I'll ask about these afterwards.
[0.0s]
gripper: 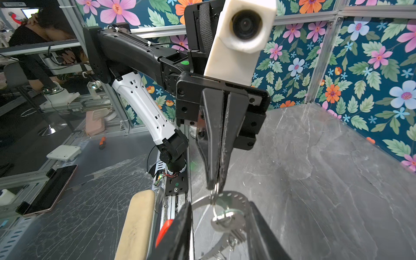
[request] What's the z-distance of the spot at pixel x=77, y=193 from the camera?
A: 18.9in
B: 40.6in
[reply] A
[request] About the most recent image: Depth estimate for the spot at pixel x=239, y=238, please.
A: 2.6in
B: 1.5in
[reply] A
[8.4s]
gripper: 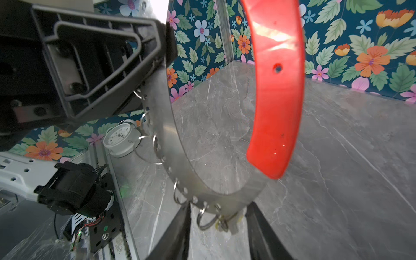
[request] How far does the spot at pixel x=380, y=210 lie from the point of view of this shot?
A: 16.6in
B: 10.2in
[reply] B
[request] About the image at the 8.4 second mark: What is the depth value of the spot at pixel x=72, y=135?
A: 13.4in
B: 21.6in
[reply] B
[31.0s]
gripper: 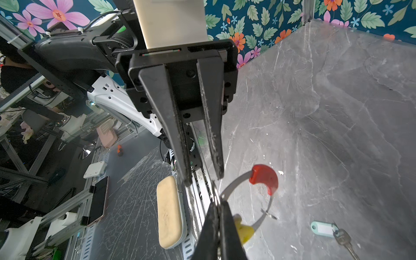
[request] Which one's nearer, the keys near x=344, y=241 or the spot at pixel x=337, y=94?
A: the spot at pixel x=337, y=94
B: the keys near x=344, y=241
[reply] B
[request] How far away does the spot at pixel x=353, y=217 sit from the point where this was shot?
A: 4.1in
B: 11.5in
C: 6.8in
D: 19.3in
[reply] B
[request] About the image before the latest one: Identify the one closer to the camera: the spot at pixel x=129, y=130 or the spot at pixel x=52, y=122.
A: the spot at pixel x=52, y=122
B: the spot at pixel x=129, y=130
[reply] A
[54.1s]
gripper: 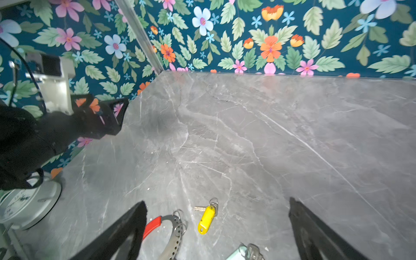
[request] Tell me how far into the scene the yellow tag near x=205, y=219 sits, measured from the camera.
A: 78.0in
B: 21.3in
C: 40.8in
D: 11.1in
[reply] D
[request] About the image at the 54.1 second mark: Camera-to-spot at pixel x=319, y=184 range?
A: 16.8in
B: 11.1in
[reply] B
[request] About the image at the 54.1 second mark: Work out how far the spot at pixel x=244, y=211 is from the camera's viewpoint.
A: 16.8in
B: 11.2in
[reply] B
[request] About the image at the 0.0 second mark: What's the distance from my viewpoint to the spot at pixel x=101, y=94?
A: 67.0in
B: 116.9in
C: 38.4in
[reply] C
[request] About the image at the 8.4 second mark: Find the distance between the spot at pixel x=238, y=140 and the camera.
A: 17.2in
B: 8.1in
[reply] A
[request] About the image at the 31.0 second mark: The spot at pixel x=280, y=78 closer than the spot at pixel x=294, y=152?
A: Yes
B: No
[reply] B
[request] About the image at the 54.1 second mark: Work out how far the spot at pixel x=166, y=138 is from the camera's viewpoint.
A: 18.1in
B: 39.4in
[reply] A
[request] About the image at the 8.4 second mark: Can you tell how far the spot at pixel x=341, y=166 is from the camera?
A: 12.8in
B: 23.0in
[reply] A
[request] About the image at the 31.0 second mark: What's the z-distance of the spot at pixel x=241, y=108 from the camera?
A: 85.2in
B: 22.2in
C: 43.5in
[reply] B
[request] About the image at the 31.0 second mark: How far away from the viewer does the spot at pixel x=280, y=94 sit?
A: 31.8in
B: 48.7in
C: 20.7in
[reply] C
